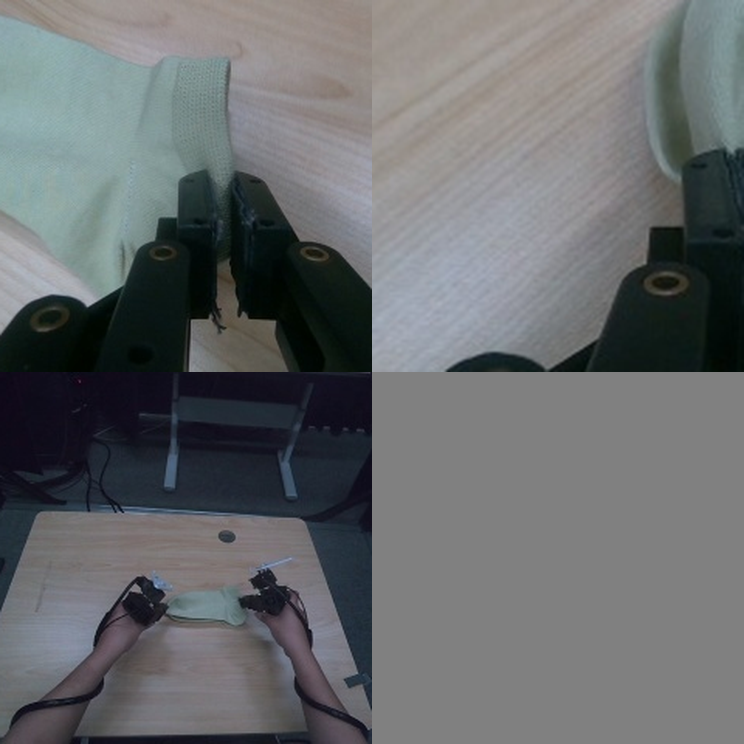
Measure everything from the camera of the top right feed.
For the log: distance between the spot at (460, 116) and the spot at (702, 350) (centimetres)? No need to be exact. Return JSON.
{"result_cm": 12}

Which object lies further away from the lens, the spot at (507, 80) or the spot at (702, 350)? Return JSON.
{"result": "spot at (507, 80)"}

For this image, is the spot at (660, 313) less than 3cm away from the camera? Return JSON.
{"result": false}

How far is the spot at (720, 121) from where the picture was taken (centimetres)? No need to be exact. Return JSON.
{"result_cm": 12}

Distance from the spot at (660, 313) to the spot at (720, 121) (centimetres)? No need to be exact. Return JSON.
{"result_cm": 6}

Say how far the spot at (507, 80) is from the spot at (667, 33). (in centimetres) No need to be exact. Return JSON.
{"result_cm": 5}

